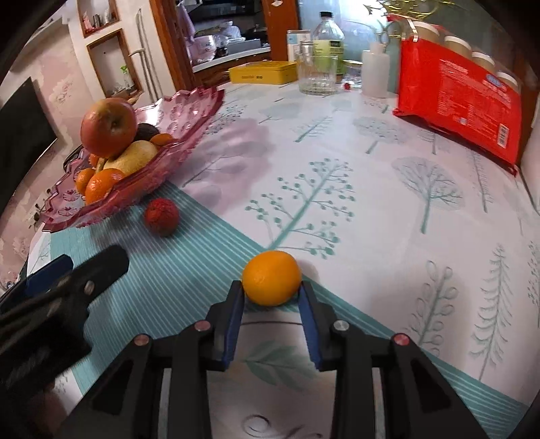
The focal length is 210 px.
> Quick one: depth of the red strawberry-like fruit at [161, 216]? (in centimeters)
Estimated at 15.1 centimeters.
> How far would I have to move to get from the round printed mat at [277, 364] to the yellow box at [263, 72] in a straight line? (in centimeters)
roughly 54.9 centimeters
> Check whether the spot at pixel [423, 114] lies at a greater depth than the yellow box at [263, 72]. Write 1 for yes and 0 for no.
0
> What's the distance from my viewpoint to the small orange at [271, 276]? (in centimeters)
Approximately 10.8 centimeters.
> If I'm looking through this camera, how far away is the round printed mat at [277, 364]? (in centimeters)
About 10.4 centimeters from the camera.
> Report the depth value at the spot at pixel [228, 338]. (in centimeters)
I'd say 7.4 centimeters.
